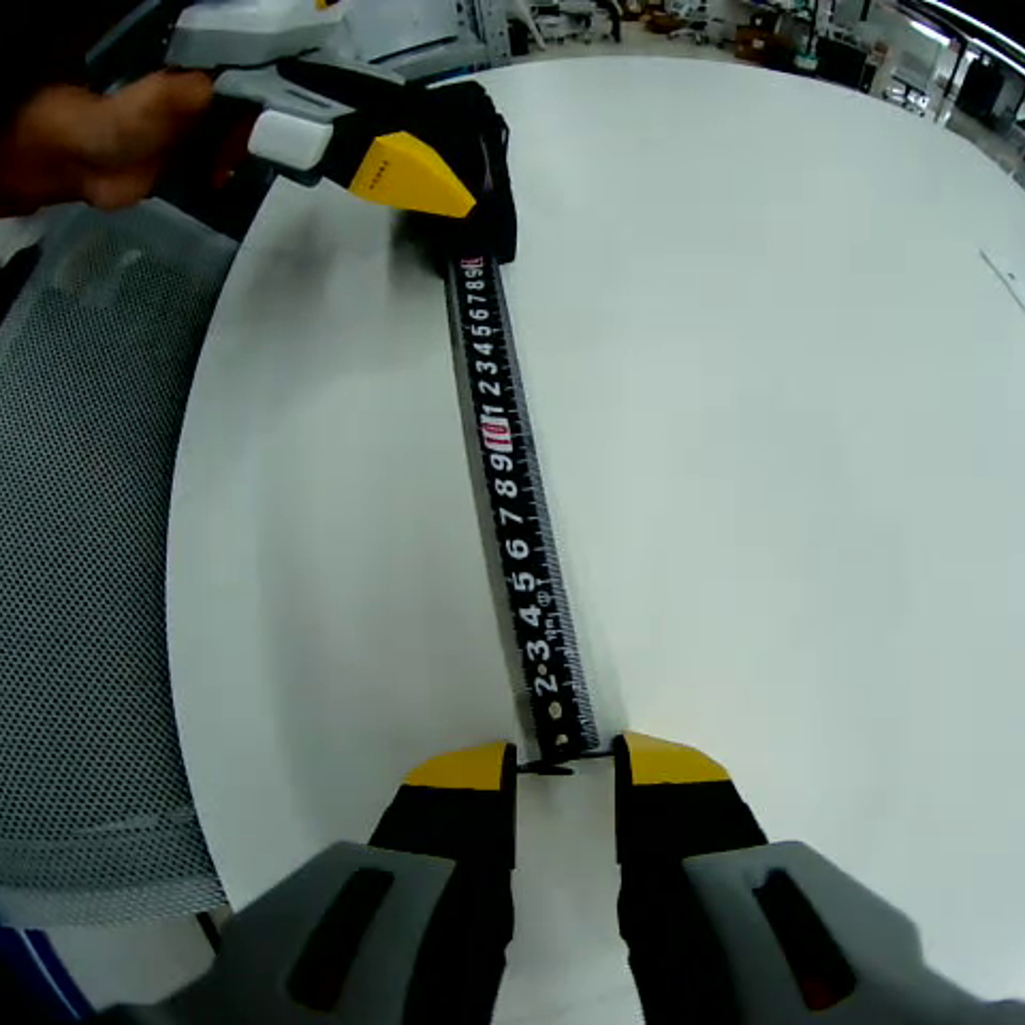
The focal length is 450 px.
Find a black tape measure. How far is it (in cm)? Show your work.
Location: (532, 592)
Opposite edges: (486, 514), (544, 502)
Size in pixels = sqrt((544 - 486)**2 + (514 - 502)**2) = 59 px
True size ~ 1.9 cm
Distance from the camera = focal length * true size / size in pixels = 450 * 1.9 / 59 = 14.5 cm
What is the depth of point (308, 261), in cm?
20.3
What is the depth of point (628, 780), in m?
0.087
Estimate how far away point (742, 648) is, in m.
0.132
